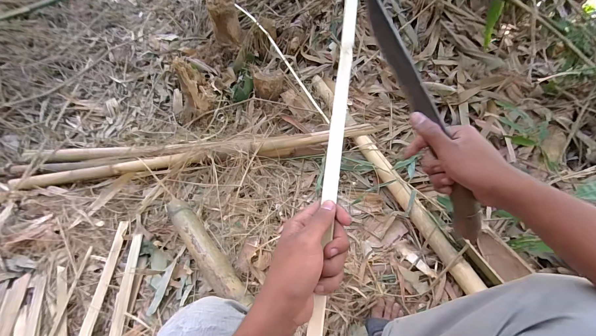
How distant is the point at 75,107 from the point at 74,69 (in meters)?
0.320

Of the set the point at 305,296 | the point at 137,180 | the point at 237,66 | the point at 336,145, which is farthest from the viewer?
the point at 237,66

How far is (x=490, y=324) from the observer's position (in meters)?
0.318

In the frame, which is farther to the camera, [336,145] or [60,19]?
[60,19]

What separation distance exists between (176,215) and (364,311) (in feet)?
1.958

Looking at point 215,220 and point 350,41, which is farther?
point 215,220

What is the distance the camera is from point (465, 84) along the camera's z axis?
1.085 m

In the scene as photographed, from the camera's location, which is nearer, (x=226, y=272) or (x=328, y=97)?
(x=226, y=272)

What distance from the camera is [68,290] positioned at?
0.696m

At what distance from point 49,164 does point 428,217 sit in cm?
130.1

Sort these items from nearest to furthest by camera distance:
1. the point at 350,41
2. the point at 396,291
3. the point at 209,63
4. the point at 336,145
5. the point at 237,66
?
the point at 336,145, the point at 350,41, the point at 396,291, the point at 237,66, the point at 209,63

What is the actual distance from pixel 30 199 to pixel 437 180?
1.218 metres

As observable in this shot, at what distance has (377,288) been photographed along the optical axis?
0.666 meters

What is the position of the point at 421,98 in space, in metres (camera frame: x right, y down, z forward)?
(0.156, -0.088, 0.329)

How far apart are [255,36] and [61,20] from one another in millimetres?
1402

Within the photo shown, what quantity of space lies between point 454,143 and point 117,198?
987 millimetres

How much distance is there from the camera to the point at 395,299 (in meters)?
0.664

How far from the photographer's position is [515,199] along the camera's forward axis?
10.64 inches

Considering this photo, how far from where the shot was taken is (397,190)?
0.763 meters

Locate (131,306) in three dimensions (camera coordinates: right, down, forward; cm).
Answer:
(-42.2, 35.1, 66.2)

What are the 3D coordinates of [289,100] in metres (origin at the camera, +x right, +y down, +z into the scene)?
(-0.034, -0.265, 1.031)

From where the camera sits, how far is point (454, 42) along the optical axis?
1.218m

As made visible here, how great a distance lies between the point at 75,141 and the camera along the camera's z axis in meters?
1.069
